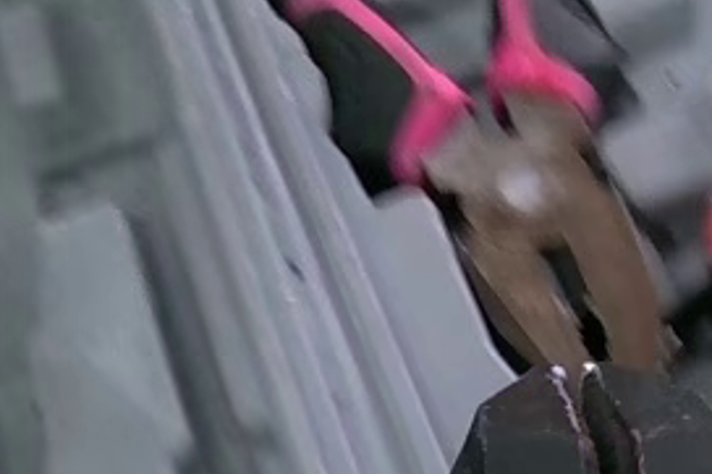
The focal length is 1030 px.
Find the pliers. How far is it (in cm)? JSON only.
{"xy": [519, 182], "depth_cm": 16.8}
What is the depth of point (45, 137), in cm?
18.6
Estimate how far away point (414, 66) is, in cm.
17.5
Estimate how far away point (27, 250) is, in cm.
17.6
